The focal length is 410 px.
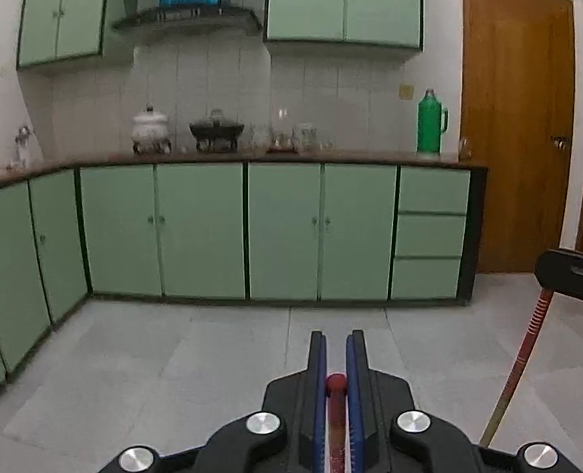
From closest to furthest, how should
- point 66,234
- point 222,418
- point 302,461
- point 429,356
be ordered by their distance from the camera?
point 302,461 < point 222,418 < point 429,356 < point 66,234

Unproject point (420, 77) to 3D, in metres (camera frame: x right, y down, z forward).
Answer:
(0.771, -0.973, 2.278)

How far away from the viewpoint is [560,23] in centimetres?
209.5

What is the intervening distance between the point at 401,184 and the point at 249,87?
1.10 metres

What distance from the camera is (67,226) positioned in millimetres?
1899

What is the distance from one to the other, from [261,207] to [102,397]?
44.53 inches

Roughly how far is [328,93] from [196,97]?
31.72 inches

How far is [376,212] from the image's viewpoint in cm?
195.4

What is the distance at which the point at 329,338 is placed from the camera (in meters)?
1.82

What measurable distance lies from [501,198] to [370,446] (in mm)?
2766

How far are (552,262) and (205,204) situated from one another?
1.91 m

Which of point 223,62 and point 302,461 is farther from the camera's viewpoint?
point 223,62

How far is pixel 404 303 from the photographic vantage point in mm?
2121

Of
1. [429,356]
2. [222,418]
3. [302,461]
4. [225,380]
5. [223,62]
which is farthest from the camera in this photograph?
[223,62]

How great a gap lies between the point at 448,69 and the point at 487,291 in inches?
55.05

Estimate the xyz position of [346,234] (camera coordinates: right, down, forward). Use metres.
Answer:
(0.269, -0.008, 1.996)

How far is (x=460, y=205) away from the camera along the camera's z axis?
192.2 cm

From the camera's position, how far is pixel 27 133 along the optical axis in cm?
197.7

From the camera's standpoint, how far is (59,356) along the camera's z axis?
155.8cm

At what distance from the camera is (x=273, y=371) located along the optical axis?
1565 millimetres

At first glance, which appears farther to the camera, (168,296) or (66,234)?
(168,296)

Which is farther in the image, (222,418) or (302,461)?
(222,418)

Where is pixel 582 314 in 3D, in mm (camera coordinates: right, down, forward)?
(1663, 457, 1899)
